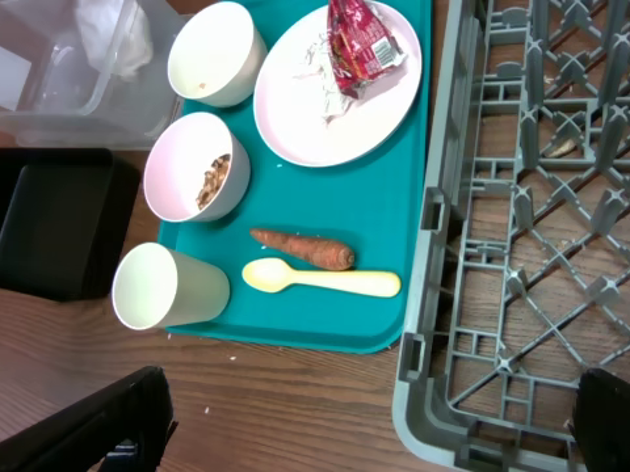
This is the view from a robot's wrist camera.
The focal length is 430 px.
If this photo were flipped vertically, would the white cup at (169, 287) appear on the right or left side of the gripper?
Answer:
left
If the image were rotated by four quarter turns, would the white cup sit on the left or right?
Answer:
left
